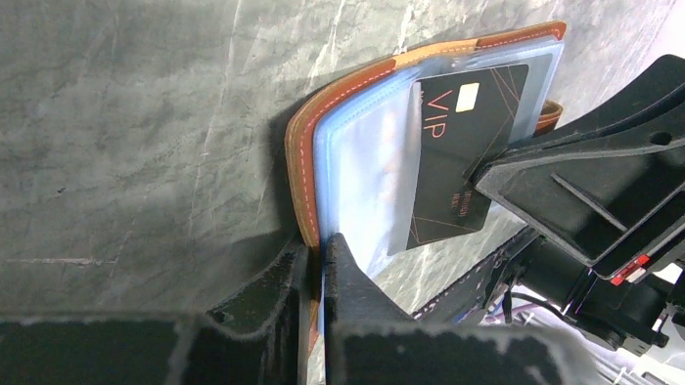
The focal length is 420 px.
end effector lateral offset to the black VIP credit card (cm): right by 5.7
the black VIP credit card forward separation from the fingertips along the gripper's axis (cm): 5.0
